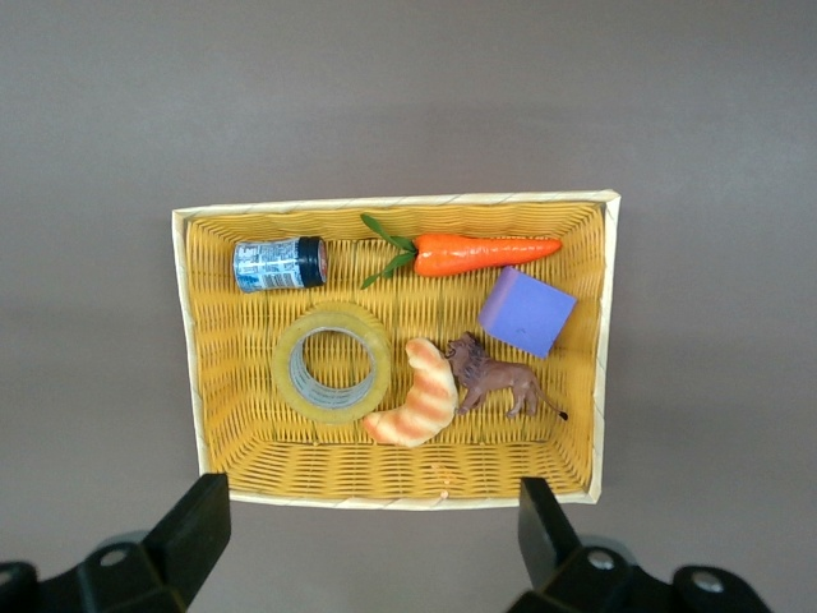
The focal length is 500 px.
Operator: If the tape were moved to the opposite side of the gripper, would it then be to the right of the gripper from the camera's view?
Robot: Yes
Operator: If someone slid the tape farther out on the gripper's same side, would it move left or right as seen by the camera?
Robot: Left
